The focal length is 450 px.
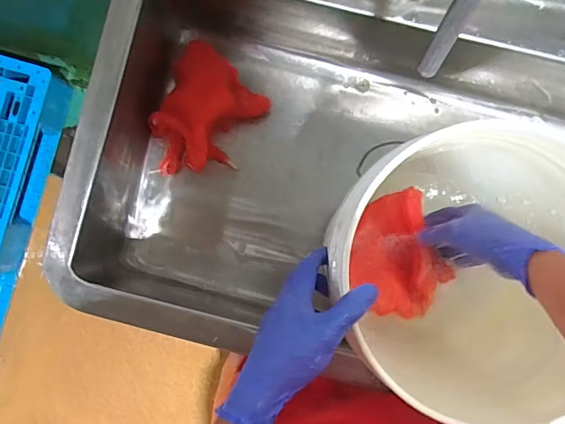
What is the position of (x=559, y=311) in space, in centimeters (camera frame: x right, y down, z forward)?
(26.9, 9.6, 45.2)

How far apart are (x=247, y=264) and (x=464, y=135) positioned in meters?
0.402

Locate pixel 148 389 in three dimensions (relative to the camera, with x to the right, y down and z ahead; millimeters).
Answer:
(-438, 580, 1452)

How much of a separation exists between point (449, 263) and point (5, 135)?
4.217 ft

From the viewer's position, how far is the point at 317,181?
2.533ft

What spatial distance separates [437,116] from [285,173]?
10.75 inches

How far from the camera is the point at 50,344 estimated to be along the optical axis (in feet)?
4.653

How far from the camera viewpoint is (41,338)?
1413 millimetres

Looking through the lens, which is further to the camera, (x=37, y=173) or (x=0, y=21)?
(x=37, y=173)

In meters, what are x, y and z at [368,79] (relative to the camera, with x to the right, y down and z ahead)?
(0.147, -0.227, 0.775)

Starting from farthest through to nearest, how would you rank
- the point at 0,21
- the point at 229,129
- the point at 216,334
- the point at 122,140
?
the point at 0,21 → the point at 229,129 → the point at 122,140 → the point at 216,334

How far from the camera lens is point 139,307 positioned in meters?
0.577

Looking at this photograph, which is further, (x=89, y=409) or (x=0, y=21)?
(x=89, y=409)

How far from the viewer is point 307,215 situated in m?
0.768

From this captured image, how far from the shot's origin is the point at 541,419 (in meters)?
0.432

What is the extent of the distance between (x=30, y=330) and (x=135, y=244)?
93.3cm

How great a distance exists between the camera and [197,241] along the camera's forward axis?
0.762m

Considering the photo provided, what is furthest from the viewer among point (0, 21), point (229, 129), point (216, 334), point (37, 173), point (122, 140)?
point (37, 173)

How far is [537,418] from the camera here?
1.426ft

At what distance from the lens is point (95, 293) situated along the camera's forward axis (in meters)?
0.573

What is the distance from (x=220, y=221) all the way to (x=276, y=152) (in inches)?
5.91

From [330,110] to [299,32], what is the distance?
0.455 ft

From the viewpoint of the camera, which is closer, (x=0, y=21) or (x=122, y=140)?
(x=122, y=140)
